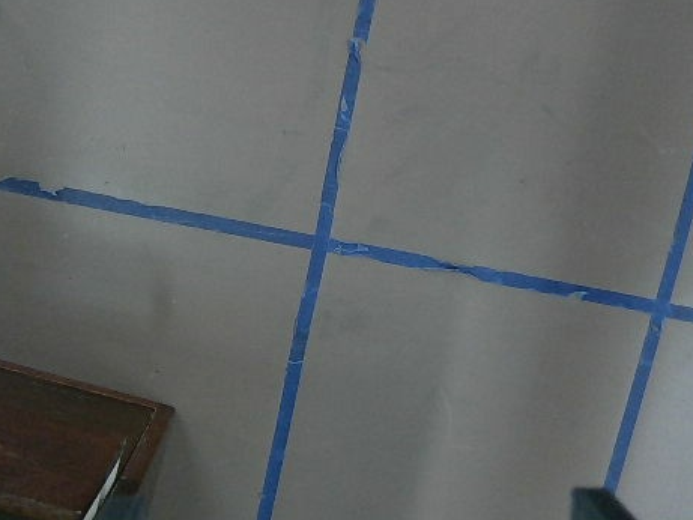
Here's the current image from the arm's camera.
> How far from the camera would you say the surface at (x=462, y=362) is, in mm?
about 488 mm
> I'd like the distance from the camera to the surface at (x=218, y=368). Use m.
about 0.477 m
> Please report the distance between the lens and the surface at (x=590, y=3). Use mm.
about 455 mm
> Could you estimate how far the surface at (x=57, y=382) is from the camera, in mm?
about 460 mm
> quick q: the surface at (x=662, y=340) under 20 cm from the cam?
no
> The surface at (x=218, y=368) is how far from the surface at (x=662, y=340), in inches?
about 12.1 in
